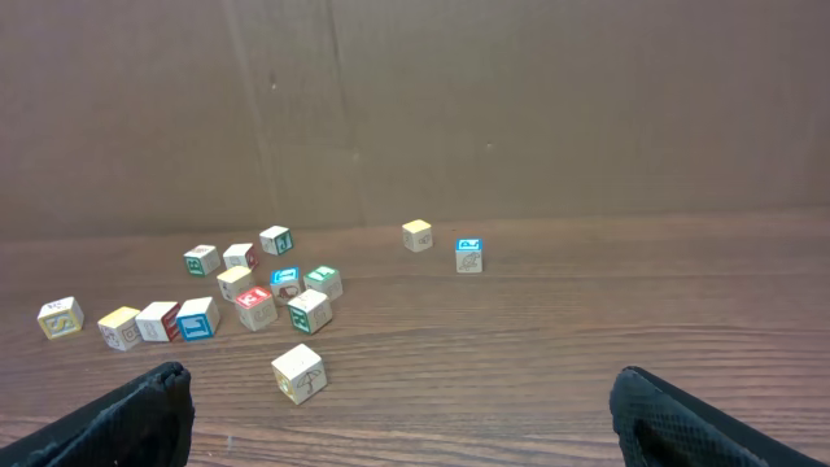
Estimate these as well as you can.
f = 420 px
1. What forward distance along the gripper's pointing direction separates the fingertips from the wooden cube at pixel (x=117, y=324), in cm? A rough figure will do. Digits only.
27
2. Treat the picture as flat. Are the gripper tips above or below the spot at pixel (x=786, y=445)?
above
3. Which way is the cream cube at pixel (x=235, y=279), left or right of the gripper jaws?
left
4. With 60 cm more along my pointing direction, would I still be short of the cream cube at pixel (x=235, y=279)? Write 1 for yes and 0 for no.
0
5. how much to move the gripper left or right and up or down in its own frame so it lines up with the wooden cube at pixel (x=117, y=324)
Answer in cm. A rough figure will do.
left 30, down 19
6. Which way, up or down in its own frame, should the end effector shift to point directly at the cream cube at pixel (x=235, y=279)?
down
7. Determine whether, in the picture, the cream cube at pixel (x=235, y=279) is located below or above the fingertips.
above
